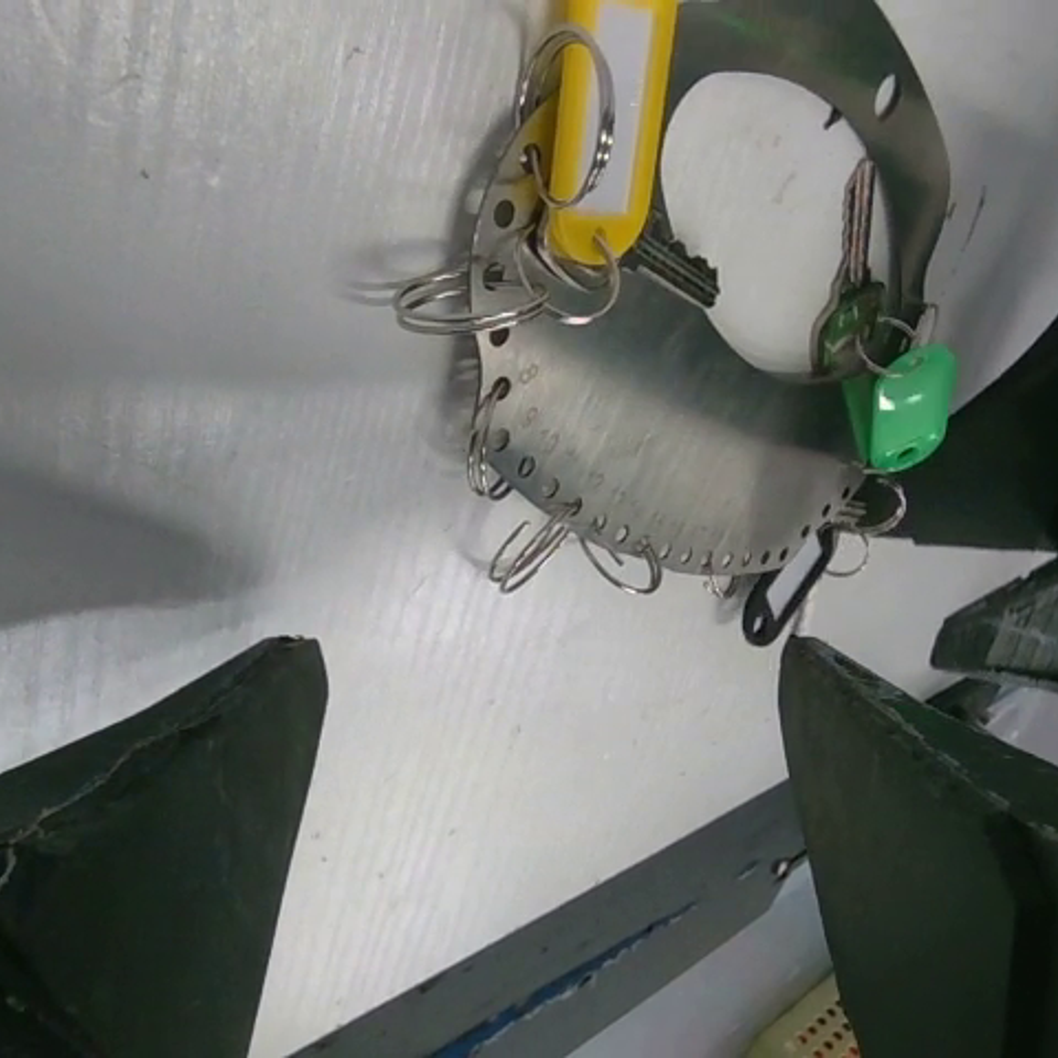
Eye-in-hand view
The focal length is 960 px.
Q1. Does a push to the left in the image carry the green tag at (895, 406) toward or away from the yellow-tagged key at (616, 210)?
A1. toward

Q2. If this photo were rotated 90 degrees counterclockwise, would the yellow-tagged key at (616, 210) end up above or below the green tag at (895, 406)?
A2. below

